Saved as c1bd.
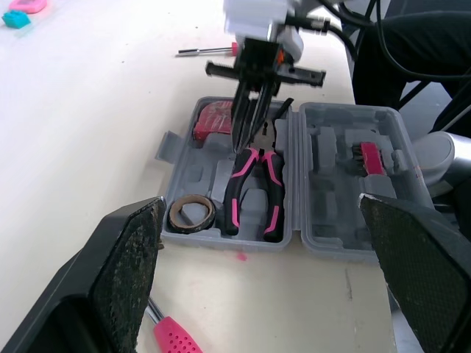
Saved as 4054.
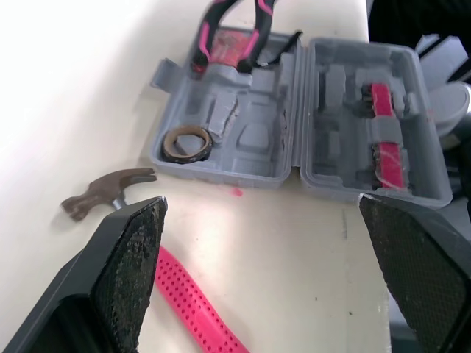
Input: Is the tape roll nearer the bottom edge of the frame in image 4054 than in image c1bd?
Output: No.
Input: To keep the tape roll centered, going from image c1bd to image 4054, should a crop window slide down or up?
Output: Up.
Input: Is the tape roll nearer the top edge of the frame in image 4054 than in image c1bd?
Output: Yes.
